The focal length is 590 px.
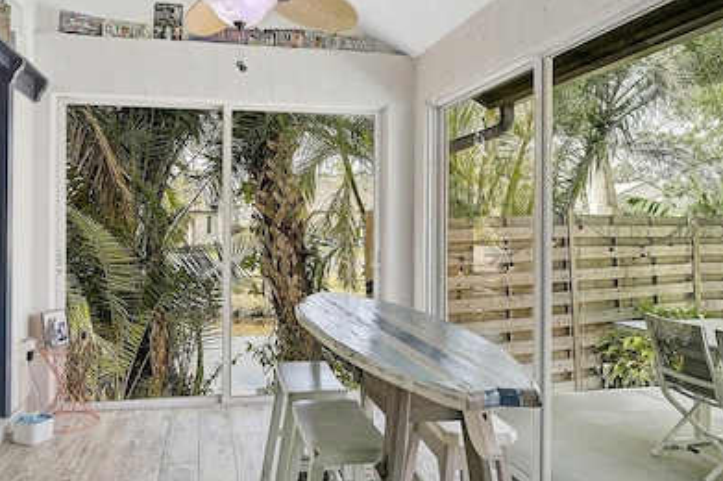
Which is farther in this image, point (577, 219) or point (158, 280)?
point (158, 280)

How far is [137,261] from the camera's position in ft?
13.6

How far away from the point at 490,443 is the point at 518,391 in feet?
0.45

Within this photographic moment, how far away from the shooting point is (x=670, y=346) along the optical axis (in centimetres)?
237

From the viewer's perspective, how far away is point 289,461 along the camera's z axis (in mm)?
2048

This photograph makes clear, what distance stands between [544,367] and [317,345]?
3.76ft

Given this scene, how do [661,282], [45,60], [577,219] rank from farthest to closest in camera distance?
[45,60], [577,219], [661,282]

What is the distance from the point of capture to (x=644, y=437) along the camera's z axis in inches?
97.1

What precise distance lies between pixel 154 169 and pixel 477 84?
2.32 meters

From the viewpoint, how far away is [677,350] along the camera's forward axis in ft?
7.68

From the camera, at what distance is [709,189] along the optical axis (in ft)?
7.12

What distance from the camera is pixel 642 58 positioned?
8.16 ft

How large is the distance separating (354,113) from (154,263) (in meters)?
1.91

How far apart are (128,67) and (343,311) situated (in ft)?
9.07

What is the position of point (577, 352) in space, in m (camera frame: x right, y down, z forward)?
(0.99, 0.51, 2.85)

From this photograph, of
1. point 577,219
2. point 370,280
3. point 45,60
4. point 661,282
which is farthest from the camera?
point 370,280

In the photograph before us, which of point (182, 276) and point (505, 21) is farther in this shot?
point (182, 276)

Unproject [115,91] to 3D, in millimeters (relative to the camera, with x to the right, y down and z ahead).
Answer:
(-1747, -1056, 4026)

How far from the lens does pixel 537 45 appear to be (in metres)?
2.99

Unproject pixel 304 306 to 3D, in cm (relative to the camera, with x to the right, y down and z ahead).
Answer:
(-24, 27, 242)

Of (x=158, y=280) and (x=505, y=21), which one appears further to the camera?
(x=158, y=280)

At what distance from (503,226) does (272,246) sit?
5.78 ft

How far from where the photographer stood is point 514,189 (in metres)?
3.37
